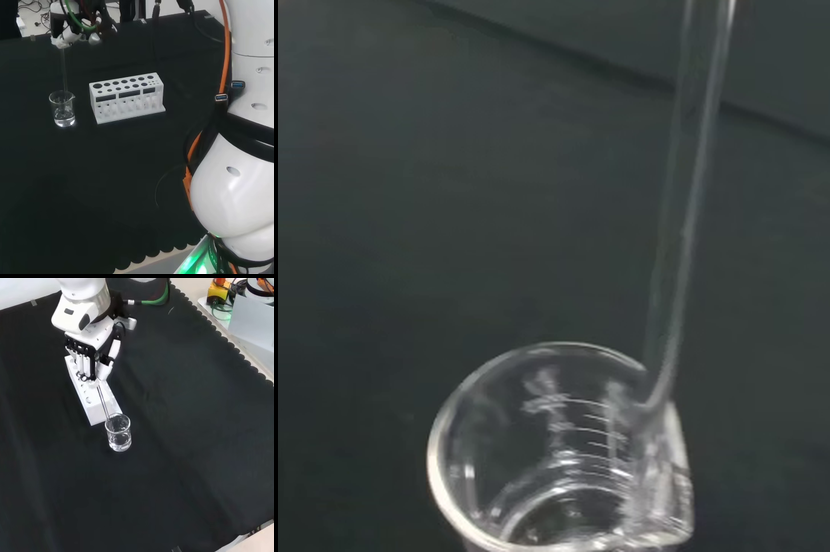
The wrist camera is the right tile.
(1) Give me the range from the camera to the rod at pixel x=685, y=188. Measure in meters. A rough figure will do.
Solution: 0.44 m
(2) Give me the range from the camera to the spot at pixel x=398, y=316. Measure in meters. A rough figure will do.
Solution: 0.41 m
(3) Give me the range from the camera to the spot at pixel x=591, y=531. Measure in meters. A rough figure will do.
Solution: 0.32 m
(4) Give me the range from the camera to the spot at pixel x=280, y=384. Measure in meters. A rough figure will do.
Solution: 0.39 m
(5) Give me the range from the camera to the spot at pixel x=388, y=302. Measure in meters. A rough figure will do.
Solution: 0.42 m
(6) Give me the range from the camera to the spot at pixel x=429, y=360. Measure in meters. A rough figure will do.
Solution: 0.39 m
